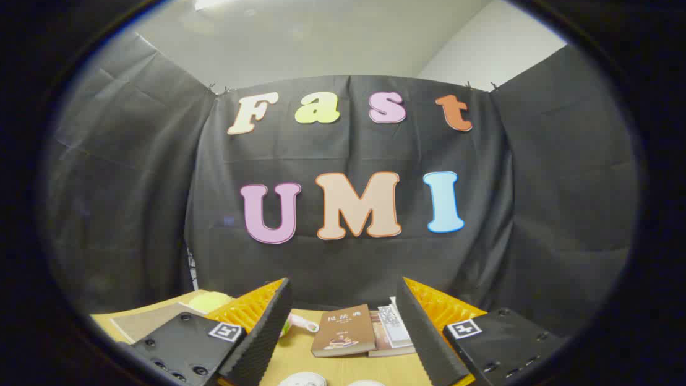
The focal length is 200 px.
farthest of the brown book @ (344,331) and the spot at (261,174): the spot at (261,174)
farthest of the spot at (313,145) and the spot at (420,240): the spot at (313,145)
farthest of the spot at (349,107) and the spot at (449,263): the spot at (349,107)
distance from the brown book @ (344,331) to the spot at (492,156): 1078 mm
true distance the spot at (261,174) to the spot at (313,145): 295 mm
